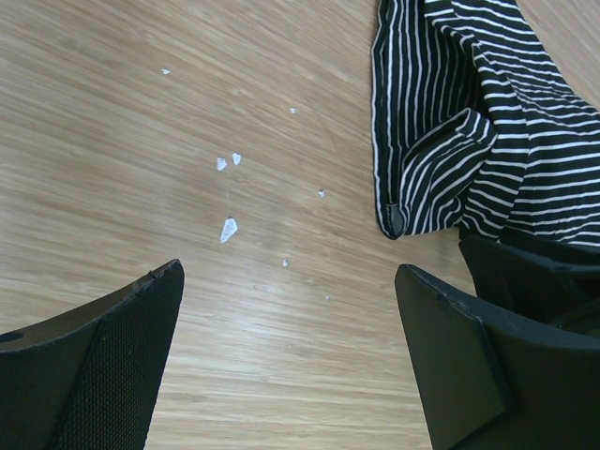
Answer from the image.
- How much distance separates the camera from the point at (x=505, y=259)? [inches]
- 9.1 in
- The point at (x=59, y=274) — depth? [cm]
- 19.3 cm
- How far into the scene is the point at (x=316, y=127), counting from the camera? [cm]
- 25.5 cm
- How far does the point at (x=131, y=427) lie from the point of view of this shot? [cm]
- 10.3 cm
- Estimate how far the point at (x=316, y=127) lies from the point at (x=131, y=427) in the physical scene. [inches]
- 8.1 in
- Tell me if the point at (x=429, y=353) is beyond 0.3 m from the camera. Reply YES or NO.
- NO
